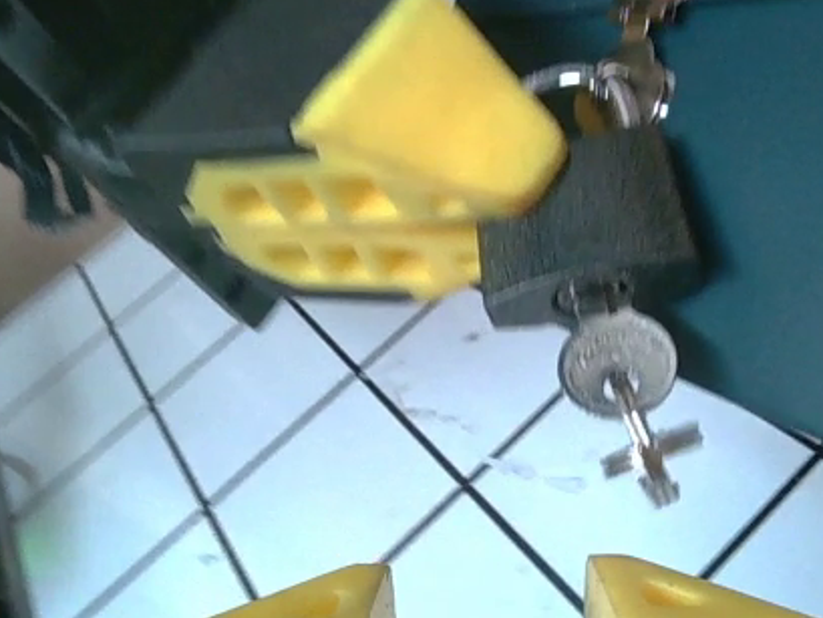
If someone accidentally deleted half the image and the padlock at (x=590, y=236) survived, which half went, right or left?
left
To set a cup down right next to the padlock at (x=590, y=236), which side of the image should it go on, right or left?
right
